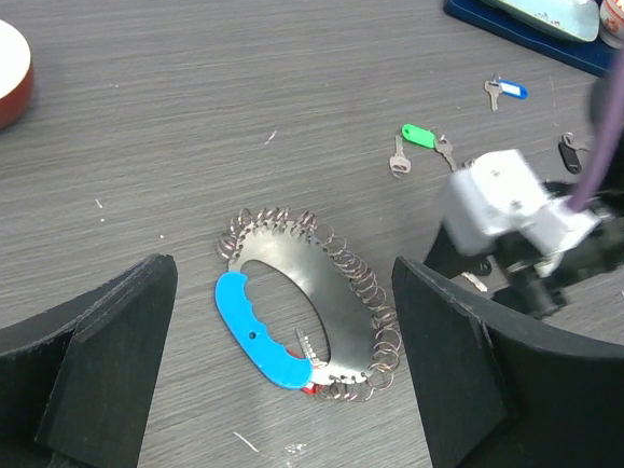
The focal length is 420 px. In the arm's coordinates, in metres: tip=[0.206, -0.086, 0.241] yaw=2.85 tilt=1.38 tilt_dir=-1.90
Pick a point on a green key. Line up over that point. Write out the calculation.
Green key: at (415, 134)
Spot straight below the gripper: (237, 366)
Offset right in the picture ≈ 0.192 m
Offset up in the picture ≈ 0.260 m
Picture right, in the arm's axes = (cos(yaw), sin(yaw)) = (cos(2.85), sin(2.85)) = (-0.958, 0.287)
Picture up, in the arm's axes = (-sin(yaw), cos(yaw)) = (-0.287, -0.958)
Move = offset right × picture right + offset up × picture up = 0.192 × (-0.958, 0.287) + 0.260 × (-0.287, -0.958) = (-0.259, -0.194) m
Goal = tip + move = (0.206, -0.086) + (-0.259, -0.194) = (-0.053, -0.280) m
Length of the move = √((-0.259)² + (-0.194)²) = 0.324 m
Lined up before moving (within 0.02 m)? 0.324 ≥ 0.02, so no
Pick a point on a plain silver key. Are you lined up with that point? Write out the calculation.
Plain silver key: at (401, 165)
Spot straight below the gripper: (237, 366)
Offset right in the picture ≈ 0.171 m
Offset up in the picture ≈ 0.217 m
Picture right, in the arm's axes = (cos(yaw), sin(yaw)) = (cos(2.85), sin(2.85)) = (-0.958, 0.287)
Picture up, in the arm's axes = (-sin(yaw), cos(yaw)) = (-0.287, -0.958)
Move = offset right × picture right + offset up × picture up = 0.171 × (-0.958, 0.287) + 0.217 × (-0.287, -0.958) = (-0.226, -0.159) m
Goal = tip + move = (0.206, -0.086) + (-0.226, -0.159) = (-0.020, -0.245) m
Length of the move = √((-0.226)² + (-0.159)²) = 0.276 m
Lined up (within 0.02 m)? 0.276 ≥ 0.02, so no
